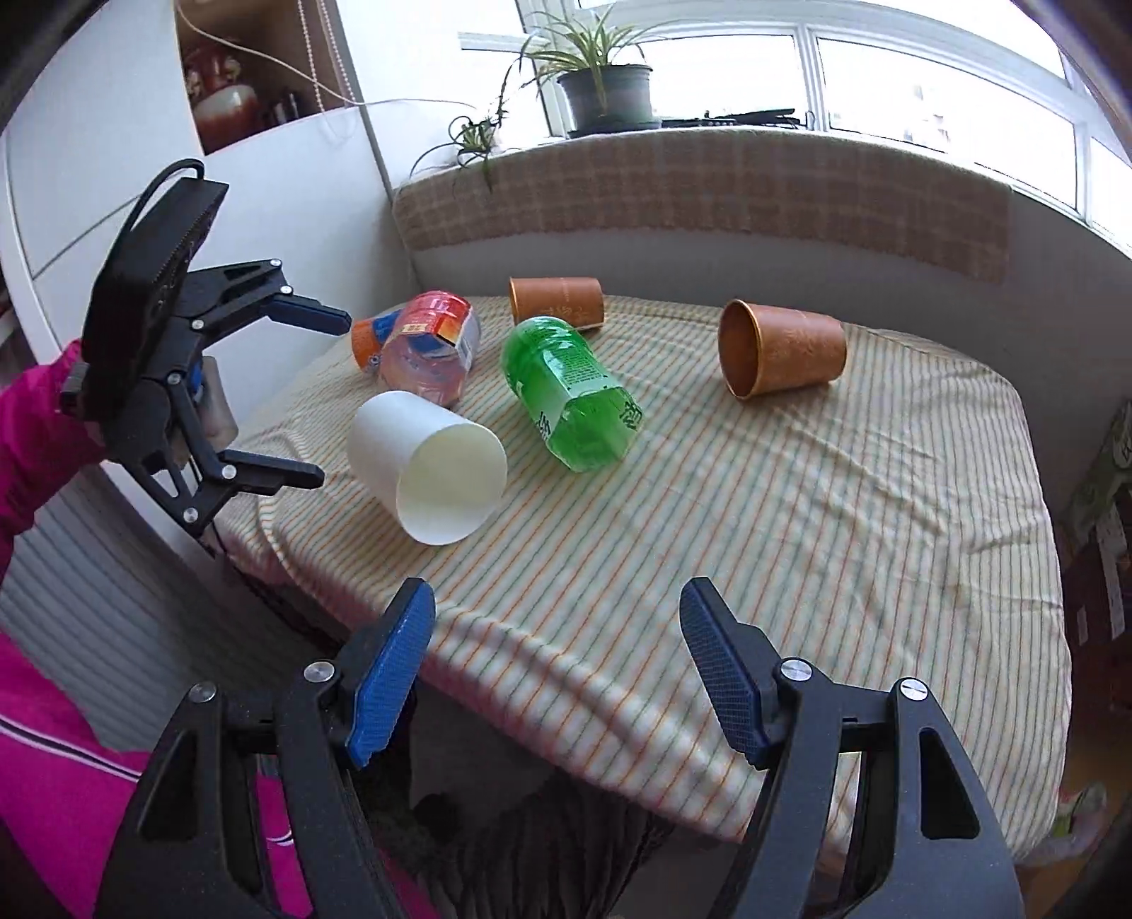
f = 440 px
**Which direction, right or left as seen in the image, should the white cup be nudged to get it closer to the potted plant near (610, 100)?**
Right.

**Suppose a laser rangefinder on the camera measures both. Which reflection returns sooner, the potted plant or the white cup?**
The white cup.

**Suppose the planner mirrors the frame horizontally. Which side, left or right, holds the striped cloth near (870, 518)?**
Left.

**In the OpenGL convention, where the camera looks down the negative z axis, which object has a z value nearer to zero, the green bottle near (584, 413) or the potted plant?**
The green bottle.

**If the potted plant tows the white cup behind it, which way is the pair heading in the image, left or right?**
Right.

